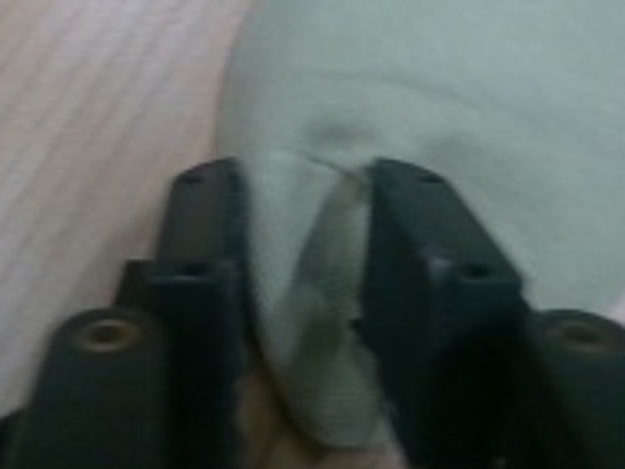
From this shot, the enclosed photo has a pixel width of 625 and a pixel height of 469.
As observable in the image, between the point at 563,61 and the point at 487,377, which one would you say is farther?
the point at 563,61

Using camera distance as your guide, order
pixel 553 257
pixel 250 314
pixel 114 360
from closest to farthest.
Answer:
pixel 114 360 → pixel 250 314 → pixel 553 257

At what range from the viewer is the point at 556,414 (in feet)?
0.209

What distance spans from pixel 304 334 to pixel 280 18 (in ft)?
0.183

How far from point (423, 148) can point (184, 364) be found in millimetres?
47

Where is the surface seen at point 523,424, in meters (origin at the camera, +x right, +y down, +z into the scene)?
(0.020, 0.018, 0.072)

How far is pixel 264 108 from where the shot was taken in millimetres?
101

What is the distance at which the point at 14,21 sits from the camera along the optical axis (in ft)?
0.379

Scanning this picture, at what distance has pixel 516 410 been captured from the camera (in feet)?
0.240

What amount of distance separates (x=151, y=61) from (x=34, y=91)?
0.020 meters

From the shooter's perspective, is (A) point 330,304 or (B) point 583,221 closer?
(A) point 330,304

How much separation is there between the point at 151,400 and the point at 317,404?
38 mm

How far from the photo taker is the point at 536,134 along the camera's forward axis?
0.390ft

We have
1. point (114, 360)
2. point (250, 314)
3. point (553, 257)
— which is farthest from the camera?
point (553, 257)

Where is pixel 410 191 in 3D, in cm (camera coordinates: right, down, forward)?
(1.2, -0.5, 8.9)

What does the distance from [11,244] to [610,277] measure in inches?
3.68

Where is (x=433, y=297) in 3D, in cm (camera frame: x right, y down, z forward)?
(1.2, 0.6, 7.4)

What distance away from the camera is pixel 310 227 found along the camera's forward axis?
9.7cm

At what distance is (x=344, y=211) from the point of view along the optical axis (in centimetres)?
9.8

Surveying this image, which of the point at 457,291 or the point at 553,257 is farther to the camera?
the point at 553,257

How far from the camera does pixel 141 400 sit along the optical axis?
0.060m

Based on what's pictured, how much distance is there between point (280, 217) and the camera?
0.096m

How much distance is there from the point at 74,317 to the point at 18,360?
0.042 meters
